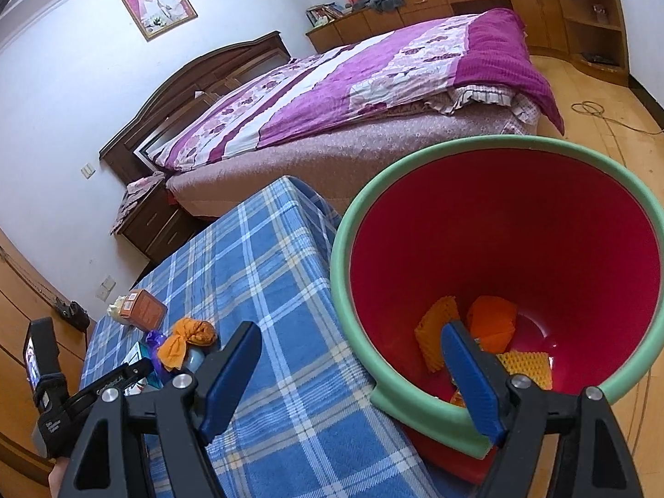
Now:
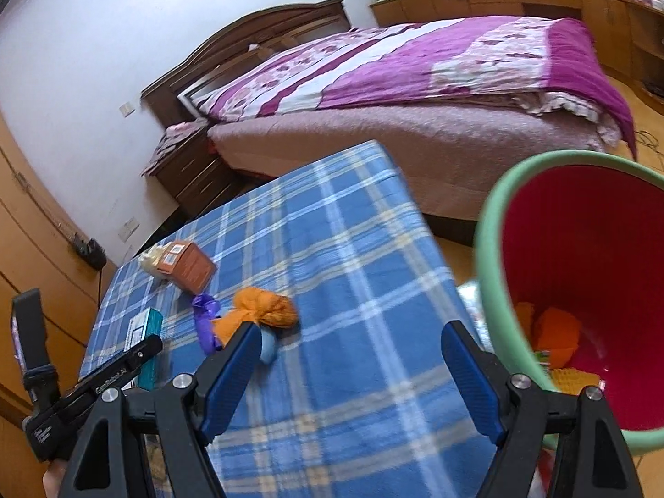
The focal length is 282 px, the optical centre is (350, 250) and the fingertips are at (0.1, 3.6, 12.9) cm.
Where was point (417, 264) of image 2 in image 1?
[301, 280]
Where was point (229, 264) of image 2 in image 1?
[176, 304]
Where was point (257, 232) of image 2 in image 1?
[195, 274]
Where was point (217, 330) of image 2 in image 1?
[160, 356]
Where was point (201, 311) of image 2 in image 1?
[153, 344]
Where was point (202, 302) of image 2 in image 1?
[153, 337]
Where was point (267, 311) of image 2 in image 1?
[192, 334]
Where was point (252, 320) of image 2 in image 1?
[183, 342]
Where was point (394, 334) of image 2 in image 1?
[281, 341]
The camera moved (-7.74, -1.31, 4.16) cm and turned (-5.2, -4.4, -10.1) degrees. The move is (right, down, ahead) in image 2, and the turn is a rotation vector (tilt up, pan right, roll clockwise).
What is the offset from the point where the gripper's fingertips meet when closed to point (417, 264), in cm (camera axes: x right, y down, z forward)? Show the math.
Same point in image 1: (301, 280)
Lens distortion: small
Without the rotation = (301, 280) rotated by (5.2, 4.4, 10.1) degrees = (321, 247)
Disparity in x = 321 - 417 = -96 px
Pixels from centre = 321 - 350 = -29 px
Depth = (focal length * move right - pixels from centre * move ahead) / disparity = (282 * (-7.74) - (-29) * 4.16) / (-96) = (-2182.68 - (-120.64)) / (-96) = -2062.04 / (-96) = 21.5 cm
Right of the camera = (x - centre x) * depth / focal length = (417 - 350) * 21.5 / 282 = 5.1 cm
Down from the camera = (y - centre y) * depth / focal length = (264 - 250) * 21.5 / 282 = 1.1 cm
Offset = (right, down, depth) - fingertips = (5.1, 1.1, 21.5) - (0.1, 3.6, 12.9) = (5.0, -2.5, 8.6) cm
Between the fingers? no
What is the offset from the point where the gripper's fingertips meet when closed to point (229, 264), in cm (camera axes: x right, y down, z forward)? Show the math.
Same point in image 1: (176, 304)
Lens distortion: too large to triangulate
Depth by eye ~ 30.0 cm
Right of the camera ~ -13.7 cm
Down from the camera ~ 1.6 cm
Offset = (right, down, depth) - fingertips = (-13.7, 1.6, 30.0) - (0.1, 3.6, 12.9) = (-13.8, -2.0, 17.1) cm
Between the fingers? no
